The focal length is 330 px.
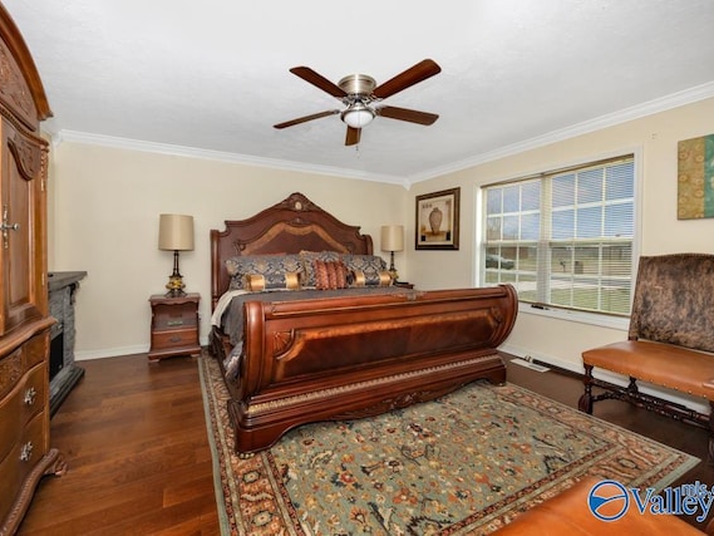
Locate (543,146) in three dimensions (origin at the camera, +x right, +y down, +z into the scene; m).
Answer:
(1.93, -1.26, 3.48)

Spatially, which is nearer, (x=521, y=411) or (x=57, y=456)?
(x=57, y=456)

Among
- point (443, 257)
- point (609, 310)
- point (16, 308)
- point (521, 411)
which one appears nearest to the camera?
point (16, 308)

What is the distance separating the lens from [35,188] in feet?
4.88

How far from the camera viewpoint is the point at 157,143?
348 cm

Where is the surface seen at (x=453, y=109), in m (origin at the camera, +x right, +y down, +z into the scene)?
(0.80, -1.33, 2.78)

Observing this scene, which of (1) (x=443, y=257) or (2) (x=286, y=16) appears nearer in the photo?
(2) (x=286, y=16)

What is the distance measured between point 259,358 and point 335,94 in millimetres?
1586

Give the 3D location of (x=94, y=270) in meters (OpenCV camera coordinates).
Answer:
(-2.80, 0.03, 3.34)

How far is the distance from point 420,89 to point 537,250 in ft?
7.38

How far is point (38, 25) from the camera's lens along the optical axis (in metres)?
1.67

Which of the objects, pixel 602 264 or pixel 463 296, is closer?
pixel 463 296

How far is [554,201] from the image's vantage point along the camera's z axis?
3.52 metres

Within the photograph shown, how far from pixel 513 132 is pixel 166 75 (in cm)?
309

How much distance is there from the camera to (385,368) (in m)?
2.29

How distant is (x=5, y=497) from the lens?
1171 mm

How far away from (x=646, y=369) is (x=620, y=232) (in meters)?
1.43

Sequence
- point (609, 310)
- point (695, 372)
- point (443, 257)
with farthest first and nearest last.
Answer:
point (443, 257)
point (609, 310)
point (695, 372)

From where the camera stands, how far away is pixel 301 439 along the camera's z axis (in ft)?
6.48

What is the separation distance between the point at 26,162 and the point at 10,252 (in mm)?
434

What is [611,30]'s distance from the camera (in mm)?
1821

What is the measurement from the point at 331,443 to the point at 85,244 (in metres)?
3.28

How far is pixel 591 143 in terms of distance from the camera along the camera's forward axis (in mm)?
3124
